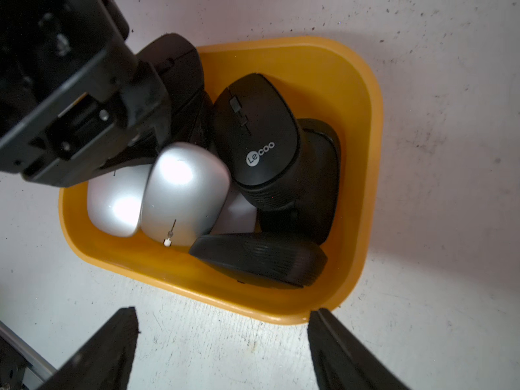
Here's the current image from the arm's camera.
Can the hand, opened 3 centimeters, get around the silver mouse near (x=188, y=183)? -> No
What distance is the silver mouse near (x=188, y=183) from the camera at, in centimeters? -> About 15.9 centimeters
